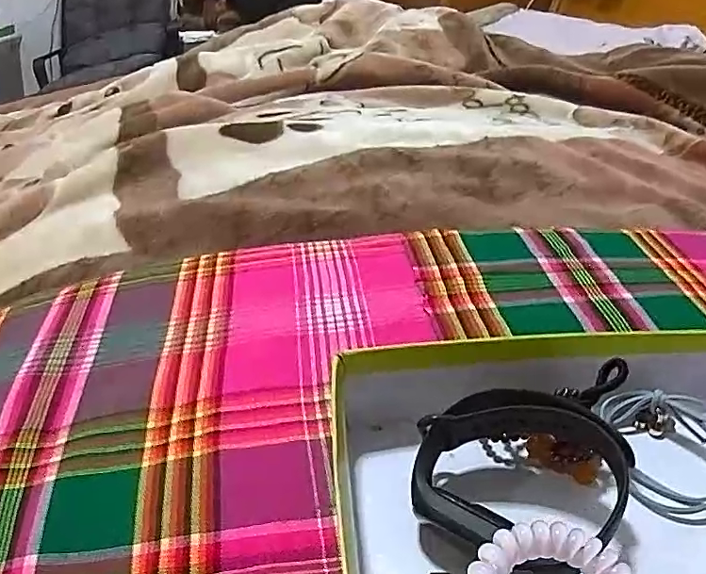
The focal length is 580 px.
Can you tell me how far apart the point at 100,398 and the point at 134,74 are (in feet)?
3.393

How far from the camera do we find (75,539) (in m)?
0.169

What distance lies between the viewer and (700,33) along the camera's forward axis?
1259 mm

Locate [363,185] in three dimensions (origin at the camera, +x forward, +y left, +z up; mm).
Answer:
(567, -7, 100)

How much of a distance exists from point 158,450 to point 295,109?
685 millimetres

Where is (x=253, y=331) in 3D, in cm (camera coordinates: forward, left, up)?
(26.5, 4.6, -1.9)

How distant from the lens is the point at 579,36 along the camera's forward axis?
136.3 cm

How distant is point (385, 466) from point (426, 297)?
0.110 metres

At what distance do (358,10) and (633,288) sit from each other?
118.4 cm

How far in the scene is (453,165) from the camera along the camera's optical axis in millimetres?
610

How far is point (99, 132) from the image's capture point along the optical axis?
0.772m

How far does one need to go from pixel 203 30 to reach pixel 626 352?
89.84 inches

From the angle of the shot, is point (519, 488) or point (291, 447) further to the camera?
point (291, 447)

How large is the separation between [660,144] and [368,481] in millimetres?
788

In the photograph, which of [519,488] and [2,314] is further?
[2,314]

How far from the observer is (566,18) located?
1520mm

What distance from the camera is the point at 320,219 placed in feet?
1.659

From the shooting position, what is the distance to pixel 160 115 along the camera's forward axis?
804mm

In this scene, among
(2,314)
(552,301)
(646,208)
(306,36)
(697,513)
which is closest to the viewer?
(697,513)

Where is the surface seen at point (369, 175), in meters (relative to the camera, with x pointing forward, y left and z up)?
(0.587, -0.014, 0.114)

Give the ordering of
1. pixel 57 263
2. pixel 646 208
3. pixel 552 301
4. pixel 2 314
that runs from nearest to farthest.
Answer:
pixel 552 301 < pixel 2 314 < pixel 57 263 < pixel 646 208

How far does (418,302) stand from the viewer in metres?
0.279

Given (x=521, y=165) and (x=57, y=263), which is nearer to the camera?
(x=57, y=263)
